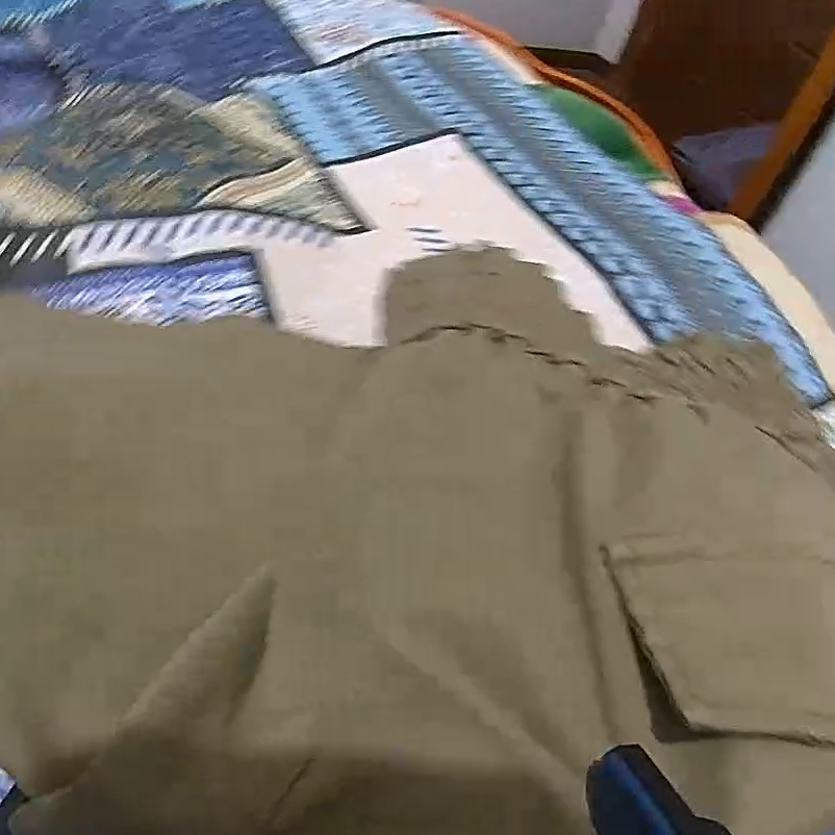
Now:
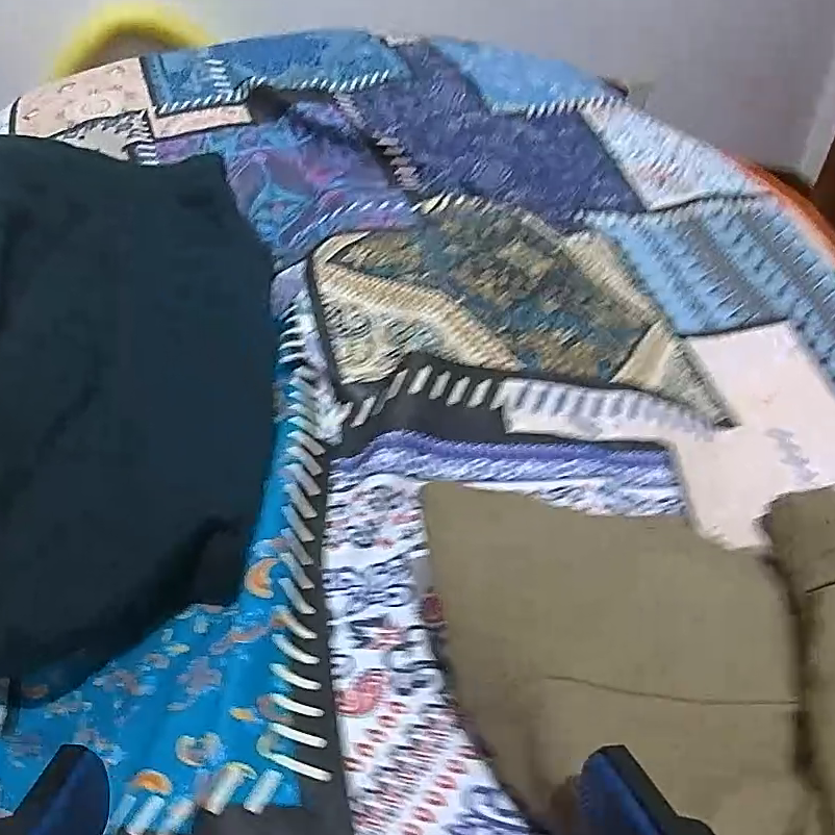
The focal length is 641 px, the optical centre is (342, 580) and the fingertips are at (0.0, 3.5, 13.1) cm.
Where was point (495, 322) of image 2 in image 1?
[72, 181]
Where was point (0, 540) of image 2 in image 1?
out of view
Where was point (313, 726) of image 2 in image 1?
out of view
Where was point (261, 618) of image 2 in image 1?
out of view
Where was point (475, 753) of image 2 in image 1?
out of view
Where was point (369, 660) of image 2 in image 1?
out of view
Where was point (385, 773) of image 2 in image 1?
out of view
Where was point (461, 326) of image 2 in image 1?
[36, 193]
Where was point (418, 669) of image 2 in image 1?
out of view
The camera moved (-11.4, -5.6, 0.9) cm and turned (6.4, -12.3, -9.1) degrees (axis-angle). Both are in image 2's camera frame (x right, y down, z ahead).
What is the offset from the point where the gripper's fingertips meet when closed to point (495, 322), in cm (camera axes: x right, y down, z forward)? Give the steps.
In image 1: (72, 181)
Lens distortion: too large to triangulate
Estimated depth ≈ 27.5 cm
Right of the camera ≈ 7.1 cm
Down from the camera ≈ -12.0 cm
From the fingertips = (right, down, depth) - fingertips = (7.1, -12.0, 27.5) - (0.0, 3.5, 13.1) = (7.1, -15.5, 14.4) cm
Between the fingers? no
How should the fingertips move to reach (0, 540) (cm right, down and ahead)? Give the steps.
In image 1: out of view, so can't triangulate
Estimated depth ≈ 25.6 cm
Right of the camera ≈ -15.2 cm
Down from the camera ≈ -1.7 cm
From the fingertips = (right, down, depth) - fingertips = (-15.2, -1.7, 25.6) - (0.0, 3.5, 13.1) = (-15.2, -5.2, 12.5) cm
Between the fingers? no
